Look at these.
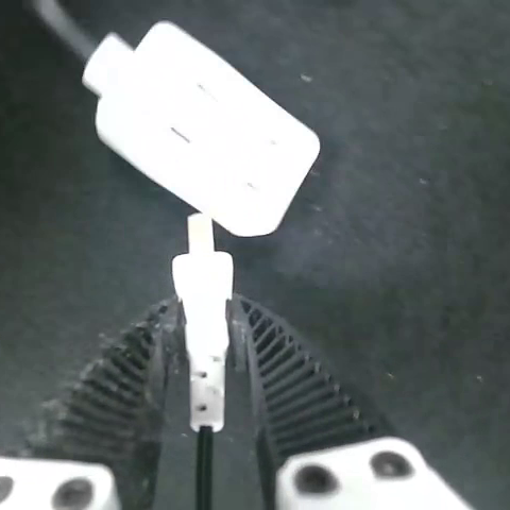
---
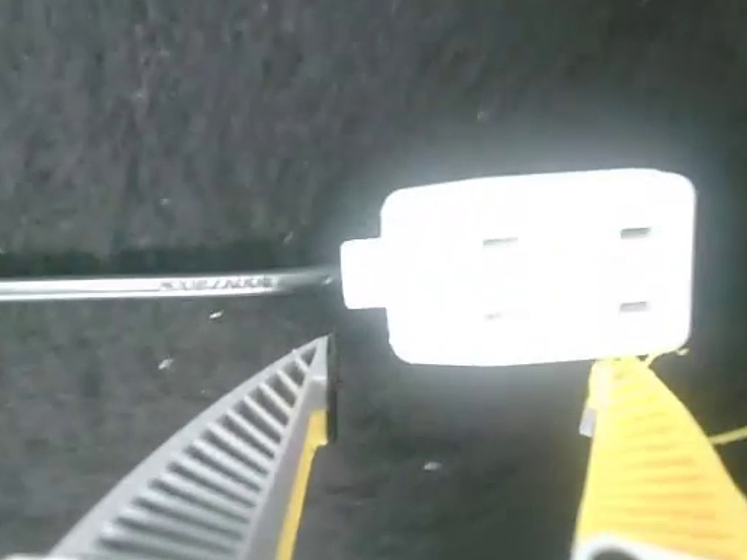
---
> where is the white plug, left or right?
right
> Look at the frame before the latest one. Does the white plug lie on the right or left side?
left
